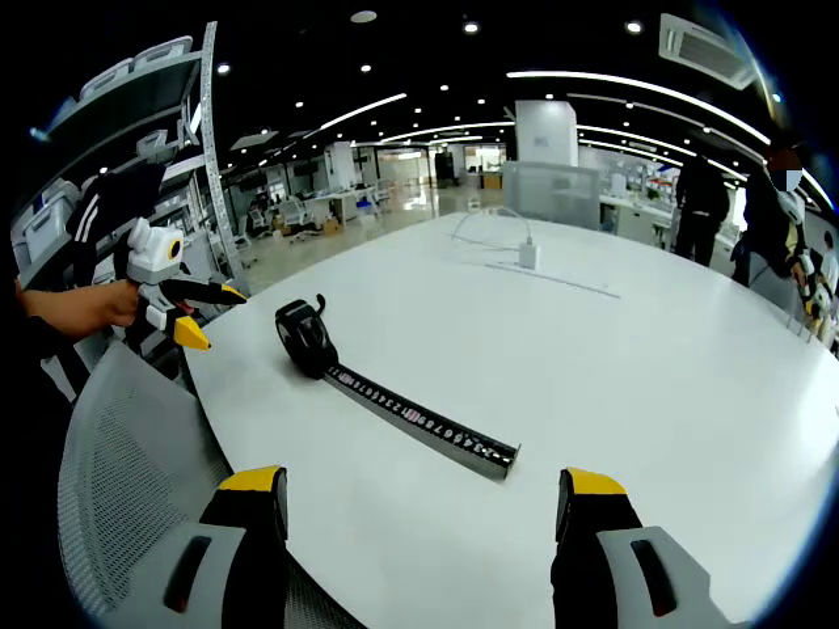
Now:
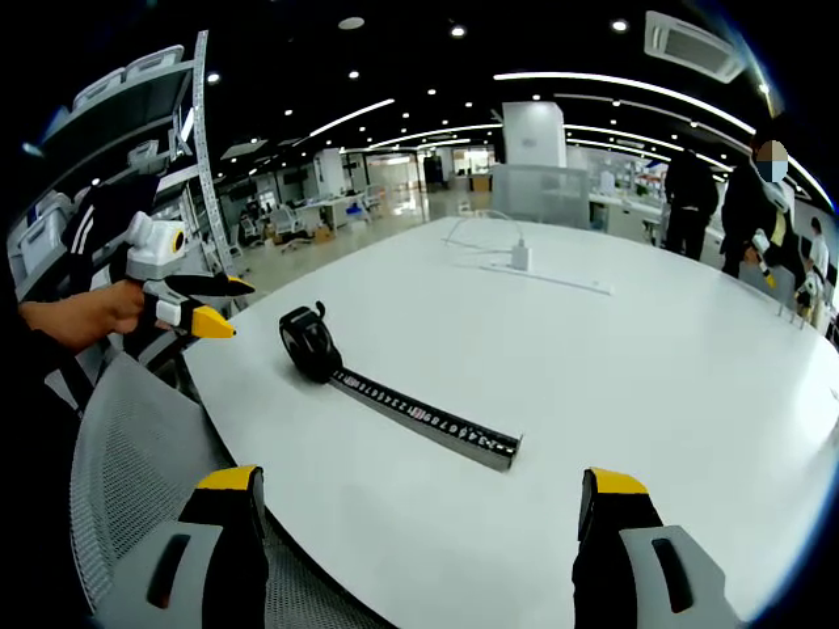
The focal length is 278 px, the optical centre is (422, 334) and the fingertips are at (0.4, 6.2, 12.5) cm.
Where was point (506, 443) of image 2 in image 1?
[503, 452]
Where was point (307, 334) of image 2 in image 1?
[301, 328]
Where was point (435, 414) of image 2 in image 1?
[430, 417]
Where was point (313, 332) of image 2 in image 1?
[308, 326]
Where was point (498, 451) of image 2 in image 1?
[494, 460]
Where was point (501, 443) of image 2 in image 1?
[497, 452]
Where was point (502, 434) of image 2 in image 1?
[499, 442]
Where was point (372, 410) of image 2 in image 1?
[366, 410]
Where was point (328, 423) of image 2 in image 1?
[322, 421]
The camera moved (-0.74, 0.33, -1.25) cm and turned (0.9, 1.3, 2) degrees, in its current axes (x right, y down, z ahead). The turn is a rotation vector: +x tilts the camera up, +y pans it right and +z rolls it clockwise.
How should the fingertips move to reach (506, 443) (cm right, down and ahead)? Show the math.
Match in image 1: (503, 452)
Lens distortion: small
With the camera's turn undone = (503, 452) rotated by (-0.9, -1.3, -2) degrees = (501, 454)
Shift in y = 454 - 443 = 11 px
Pixels from centre = 454 - 334 = 120 px
Depth = (focal length * move down - pixels from centre * move ahead) / shift = (278 * 0.33 - 120 * (-1.25)) / 11 = (91.74 - (-150)) / 11 = 241.74 / 11 = 22.0 cm
Right of the camera ≈ 7.3 cm
Down from the camera ≈ 9.4 cm
From the fingertips = (right, down, depth) - fingertips = (7.3, 9.4, 22.0) - (0.4, 6.2, 12.5) = (6.9, 3.2, 9.5) cm
Would closing now pinch that exact spot? no
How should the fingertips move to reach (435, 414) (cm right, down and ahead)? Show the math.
Match in image 1: (430, 417)
Lens distortion: small
With the camera's turn undone = (430, 417) rotated by (-0.9, -1.3, -2) degrees = (427, 422)
Shift in x = 427 - 435 = -8 px, too small to triangulate
Estimated depth ≈ 25.9 cm
Right of the camera ≈ 1.3 cm
Down from the camera ≈ 7.7 cm
From the fingertips = (right, down, depth) - fingertips = (1.3, 7.7, 25.9) - (0.4, 6.2, 12.5) = (0.9, 1.5, 13.4) cm
Would closing now pinch that exact spot? no
